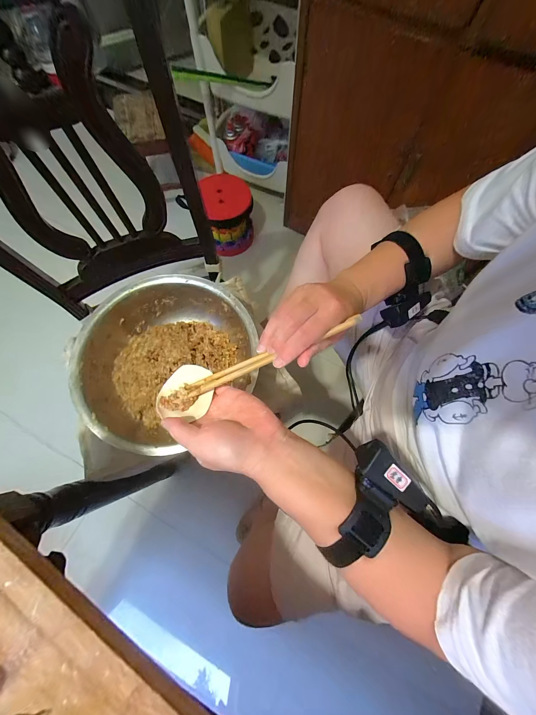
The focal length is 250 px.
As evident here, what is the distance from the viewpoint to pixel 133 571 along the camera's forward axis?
2.566 ft

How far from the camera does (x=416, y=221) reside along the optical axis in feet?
1.116

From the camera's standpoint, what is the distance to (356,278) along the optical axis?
1.059 ft

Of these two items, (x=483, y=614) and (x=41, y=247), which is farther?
(x=41, y=247)

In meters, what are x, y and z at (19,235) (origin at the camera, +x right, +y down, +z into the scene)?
(-0.432, -0.212, 0.438)

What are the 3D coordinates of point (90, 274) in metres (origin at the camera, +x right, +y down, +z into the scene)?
(-0.388, -0.180, 0.550)

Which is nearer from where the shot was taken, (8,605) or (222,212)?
(8,605)

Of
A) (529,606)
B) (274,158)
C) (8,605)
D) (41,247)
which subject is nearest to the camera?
(529,606)

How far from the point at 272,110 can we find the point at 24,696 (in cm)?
136.0

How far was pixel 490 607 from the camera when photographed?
17.3 centimetres

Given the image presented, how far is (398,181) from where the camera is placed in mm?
825

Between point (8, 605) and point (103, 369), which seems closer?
point (8, 605)

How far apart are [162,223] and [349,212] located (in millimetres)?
378

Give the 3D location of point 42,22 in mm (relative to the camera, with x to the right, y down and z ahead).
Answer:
(-268, -398, 299)

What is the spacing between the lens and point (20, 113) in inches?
13.24

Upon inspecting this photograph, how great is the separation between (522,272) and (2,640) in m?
0.480

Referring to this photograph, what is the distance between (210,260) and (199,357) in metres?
0.266

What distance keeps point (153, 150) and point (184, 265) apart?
2.322 ft

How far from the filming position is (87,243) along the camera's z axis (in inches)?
20.39

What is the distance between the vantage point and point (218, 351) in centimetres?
54.5

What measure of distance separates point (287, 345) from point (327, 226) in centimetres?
34.0

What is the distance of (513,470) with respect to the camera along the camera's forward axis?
181 mm

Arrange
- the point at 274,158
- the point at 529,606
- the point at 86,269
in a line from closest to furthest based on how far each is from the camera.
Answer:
the point at 529,606, the point at 86,269, the point at 274,158
